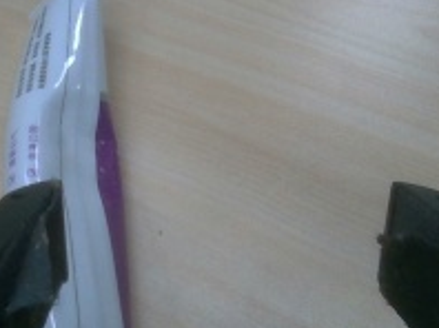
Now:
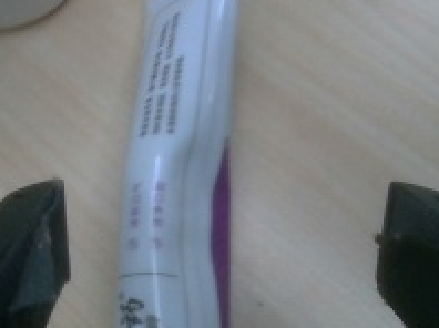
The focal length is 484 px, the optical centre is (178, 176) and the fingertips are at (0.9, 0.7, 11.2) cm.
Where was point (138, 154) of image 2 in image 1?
[14, 112]
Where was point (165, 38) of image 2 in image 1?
[36, 26]
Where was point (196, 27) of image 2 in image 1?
[61, 9]
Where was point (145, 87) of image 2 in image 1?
[21, 64]
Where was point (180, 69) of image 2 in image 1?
[48, 41]
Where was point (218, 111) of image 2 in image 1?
[88, 65]
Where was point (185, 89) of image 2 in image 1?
[52, 53]
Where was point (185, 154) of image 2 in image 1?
[57, 104]
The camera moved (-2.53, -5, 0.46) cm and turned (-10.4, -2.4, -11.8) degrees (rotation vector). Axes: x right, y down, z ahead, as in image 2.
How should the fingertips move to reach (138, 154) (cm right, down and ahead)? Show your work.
In image 1: (14, 112)
Lens distortion: small
Without the rotation = (14, 112) rotated by (10.4, 2.4, 11.8) degrees = (55, -11)
Shift in y = -11 - 154 = -165 px
Pixels from centre = -11 - 176 = -187 px
Depth = (focal length × move down - pixels from centre × move ahead) / shift = (484 × (-5) - (-187) × 0.46) / (-165) = (-2420 - (-86.02)) / (-165) = -2333.98 / (-165) = 14.1 cm
Right of the camera = (x - centre x) × depth / focal length = (138 - 178) × 14.1 / 484 = -1.2 cm
Down from the camera = (y - centre y) × depth / focal length = (154 - 176) × 14.1 / 484 = -0.6 cm
From the fingertips = (right, down, depth) - fingertips = (-1.2, -0.6, 14.1) - (0.9, 0.7, 11.2) = (-2.1, -1.3, 2.9) cm
Between the fingers? no
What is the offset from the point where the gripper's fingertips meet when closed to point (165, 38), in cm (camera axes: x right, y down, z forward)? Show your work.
In image 1: (36, 26)
Lens distortion: small
Without the rotation = (36, 26) rotated by (10.4, 2.4, 11.8) degrees = (92, -101)
Shift in y = -101 - 38 = -139 px
Pixels from centre = -101 - 176 = -277 px
Depth = (focal length × move down - pixels from centre × move ahead) / shift = (484 × (-5) - (-277) × 0.46) / (-139) = (-2420 - (-127.42)) / (-139) = -2292.58 / (-139) = 16.5 cm
Right of the camera = (x - centre x) × depth / focal length = (165 - 178) × 16.5 / 484 = -0.4 cm
Down from the camera = (y - centre y) × depth / focal length = (38 - 176) × 16.5 / 484 = -4.7 cm
From the fingertips = (right, down, depth) - fingertips = (-0.4, -4.7, 16.5) - (0.9, 0.7, 11.2) = (-1.3, -5.4, 5.3) cm
Between the fingers? no
